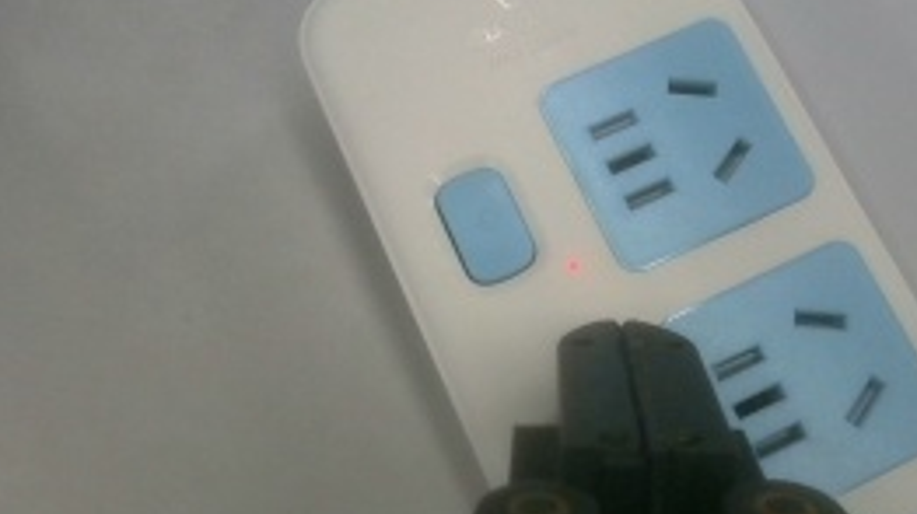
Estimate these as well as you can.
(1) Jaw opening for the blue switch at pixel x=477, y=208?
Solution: 1.1 cm
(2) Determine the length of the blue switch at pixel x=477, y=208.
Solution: 1.8 cm
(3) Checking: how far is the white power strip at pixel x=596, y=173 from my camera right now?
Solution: 11.9 cm
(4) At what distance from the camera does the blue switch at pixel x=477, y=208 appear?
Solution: 11.8 cm
